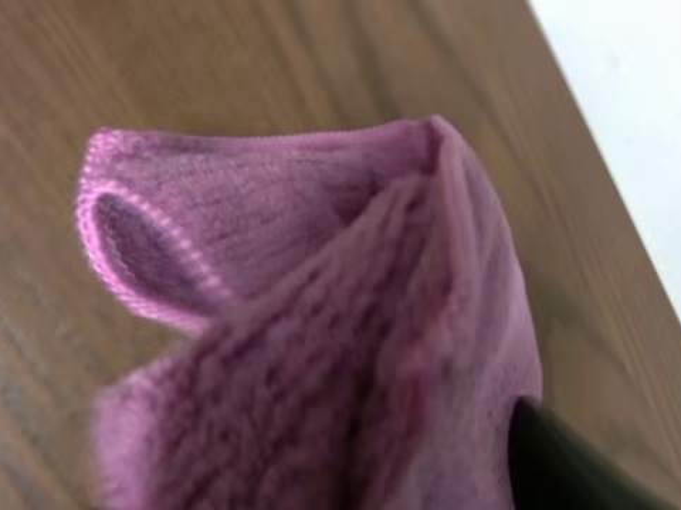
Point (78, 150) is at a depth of 13.9 cm.
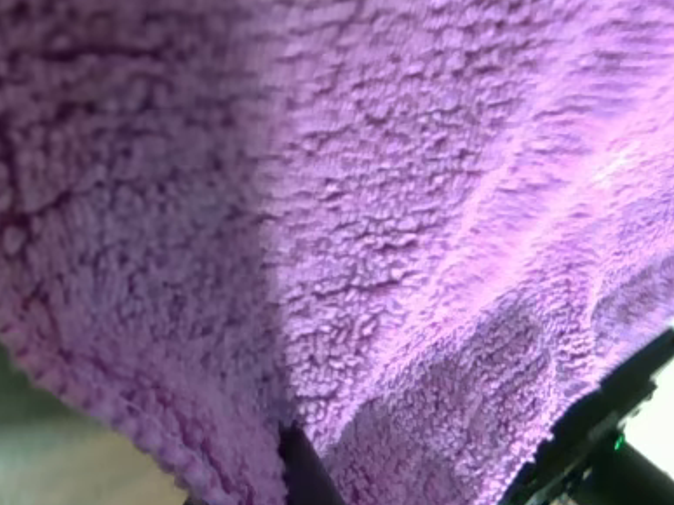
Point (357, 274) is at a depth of 11.1 cm.
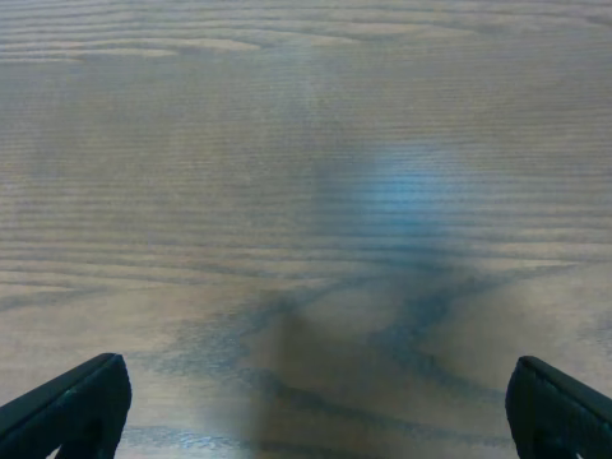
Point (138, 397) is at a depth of 19.6 cm.
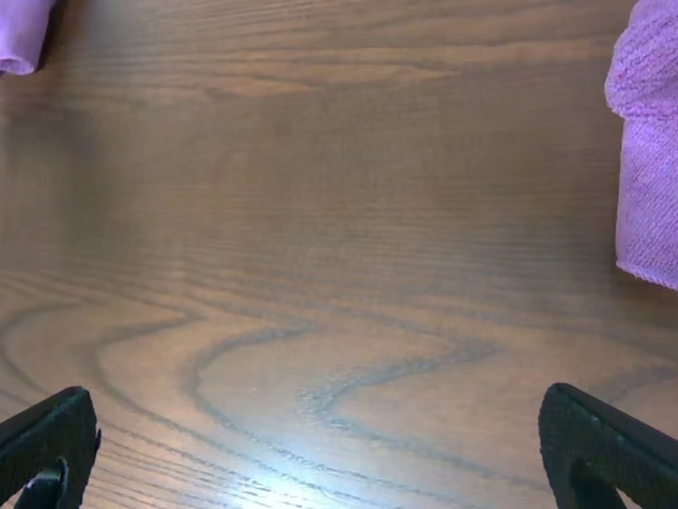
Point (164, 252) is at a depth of 34.4 cm.
